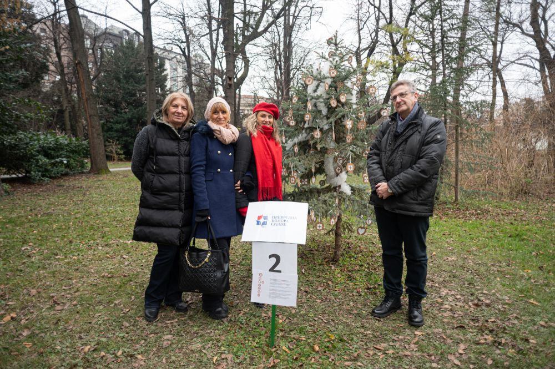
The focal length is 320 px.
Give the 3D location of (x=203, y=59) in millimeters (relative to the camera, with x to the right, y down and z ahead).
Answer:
(-5097, -8591, 22156)

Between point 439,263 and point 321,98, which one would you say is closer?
point 321,98

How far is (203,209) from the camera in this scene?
2969 mm

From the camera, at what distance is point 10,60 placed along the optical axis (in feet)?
27.7

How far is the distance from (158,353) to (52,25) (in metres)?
20.7

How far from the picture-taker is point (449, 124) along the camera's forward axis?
8344 millimetres

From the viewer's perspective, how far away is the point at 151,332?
306 centimetres

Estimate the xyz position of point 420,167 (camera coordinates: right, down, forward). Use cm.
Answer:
(127, -15, 285)

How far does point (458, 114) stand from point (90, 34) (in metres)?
21.0

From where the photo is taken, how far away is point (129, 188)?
10.7m

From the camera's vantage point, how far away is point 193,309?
344cm

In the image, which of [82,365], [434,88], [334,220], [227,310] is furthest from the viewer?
[434,88]

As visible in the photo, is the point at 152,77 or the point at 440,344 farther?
the point at 152,77

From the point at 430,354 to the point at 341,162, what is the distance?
2256 millimetres

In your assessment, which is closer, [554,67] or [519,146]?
[519,146]

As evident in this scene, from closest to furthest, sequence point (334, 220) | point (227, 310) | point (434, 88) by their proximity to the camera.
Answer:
point (227, 310) → point (334, 220) → point (434, 88)

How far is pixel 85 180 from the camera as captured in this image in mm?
12180

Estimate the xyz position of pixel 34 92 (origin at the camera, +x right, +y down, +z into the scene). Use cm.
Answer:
(-1407, -530, 1862)

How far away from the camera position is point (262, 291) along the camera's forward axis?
2635 millimetres

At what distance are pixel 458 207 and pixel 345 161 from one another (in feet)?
19.5

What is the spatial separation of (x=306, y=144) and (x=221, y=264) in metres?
2.10

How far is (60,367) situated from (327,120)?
362cm

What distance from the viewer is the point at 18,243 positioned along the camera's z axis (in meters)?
5.29
